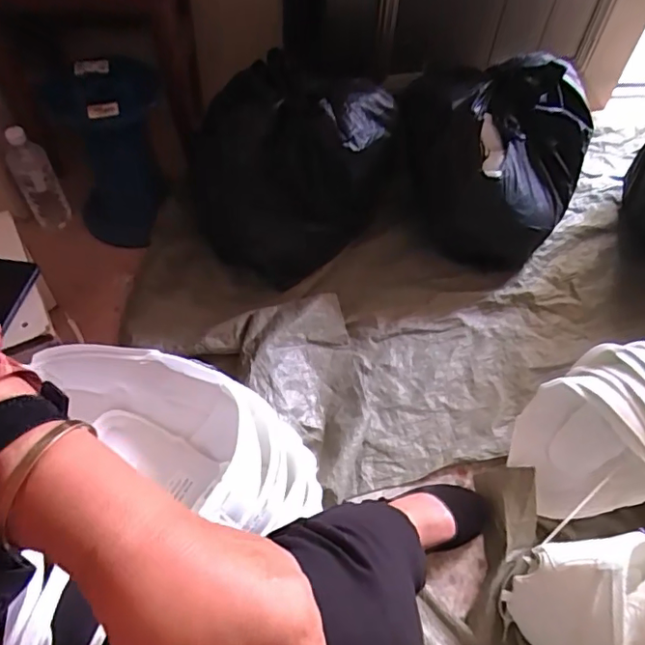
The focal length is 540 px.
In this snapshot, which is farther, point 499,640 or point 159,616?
point 499,640

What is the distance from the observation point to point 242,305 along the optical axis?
99.5 centimetres

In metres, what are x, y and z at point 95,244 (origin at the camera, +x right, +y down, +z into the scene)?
(-0.449, -0.154, 1.062)

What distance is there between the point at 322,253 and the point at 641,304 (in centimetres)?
63.8

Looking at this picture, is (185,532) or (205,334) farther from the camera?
(205,334)

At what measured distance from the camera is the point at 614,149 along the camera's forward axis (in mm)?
1372

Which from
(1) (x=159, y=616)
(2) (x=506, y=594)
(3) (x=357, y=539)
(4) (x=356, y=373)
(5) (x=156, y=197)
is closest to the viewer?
(1) (x=159, y=616)

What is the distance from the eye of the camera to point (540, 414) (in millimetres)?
834

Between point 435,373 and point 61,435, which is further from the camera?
point 435,373

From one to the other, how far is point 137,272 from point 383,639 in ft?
2.896

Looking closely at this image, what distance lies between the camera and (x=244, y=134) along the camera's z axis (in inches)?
38.20

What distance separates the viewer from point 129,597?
211 mm

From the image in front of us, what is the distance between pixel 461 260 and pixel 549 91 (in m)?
0.349

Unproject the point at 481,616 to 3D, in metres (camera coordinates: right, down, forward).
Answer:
(0.209, 0.386, 0.708)

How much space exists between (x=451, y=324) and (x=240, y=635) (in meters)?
0.848

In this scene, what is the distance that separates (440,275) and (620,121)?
754 mm

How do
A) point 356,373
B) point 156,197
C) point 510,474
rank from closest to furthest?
point 510,474, point 356,373, point 156,197

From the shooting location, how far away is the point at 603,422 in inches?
31.76

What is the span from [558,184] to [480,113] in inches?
9.73

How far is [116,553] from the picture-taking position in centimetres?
21.4

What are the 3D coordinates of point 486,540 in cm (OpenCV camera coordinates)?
(23.3, 31.0, 76.9)

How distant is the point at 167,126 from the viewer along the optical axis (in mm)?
956

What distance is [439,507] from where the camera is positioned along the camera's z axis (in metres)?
0.750
